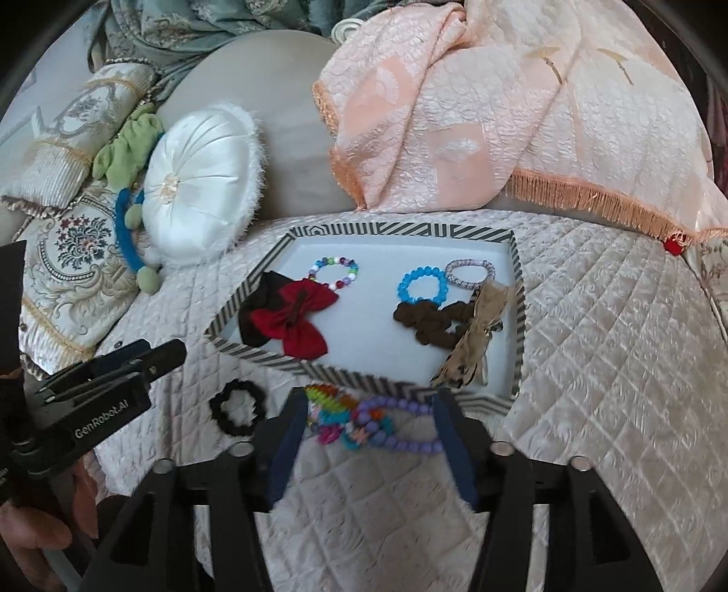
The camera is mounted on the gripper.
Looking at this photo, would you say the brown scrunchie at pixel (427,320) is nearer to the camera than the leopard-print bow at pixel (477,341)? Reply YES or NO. NO
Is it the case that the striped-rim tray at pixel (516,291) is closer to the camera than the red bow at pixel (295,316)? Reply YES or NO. YES
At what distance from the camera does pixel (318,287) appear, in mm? 320 mm
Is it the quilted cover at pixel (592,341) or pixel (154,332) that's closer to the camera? The quilted cover at pixel (592,341)
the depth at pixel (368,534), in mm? 156 mm
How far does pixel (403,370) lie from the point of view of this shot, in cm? 24.7 cm
